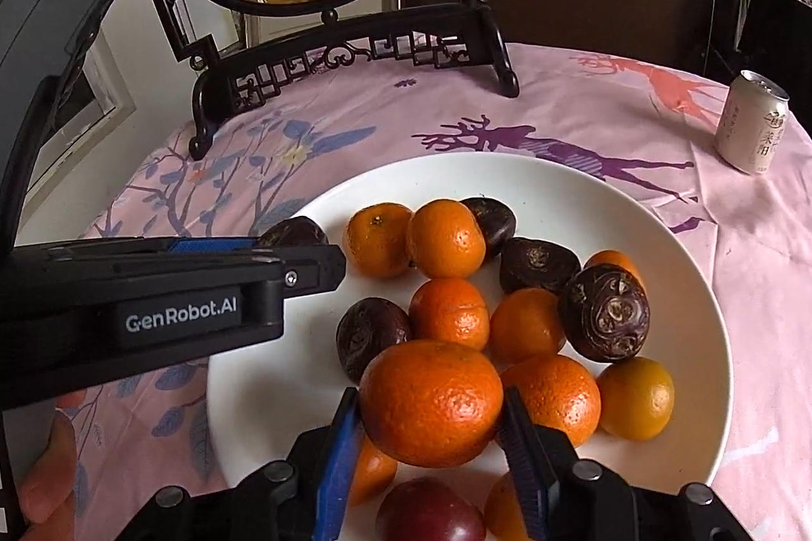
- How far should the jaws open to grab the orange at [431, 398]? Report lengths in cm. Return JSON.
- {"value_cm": 4.1}
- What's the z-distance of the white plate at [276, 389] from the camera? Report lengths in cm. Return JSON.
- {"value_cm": 18.2}
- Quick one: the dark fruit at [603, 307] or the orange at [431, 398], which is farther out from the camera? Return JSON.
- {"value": "dark fruit"}
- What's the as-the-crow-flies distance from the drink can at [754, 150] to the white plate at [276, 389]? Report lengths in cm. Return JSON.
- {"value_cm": 41.4}
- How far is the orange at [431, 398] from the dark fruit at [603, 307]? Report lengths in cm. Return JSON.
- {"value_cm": 8.1}
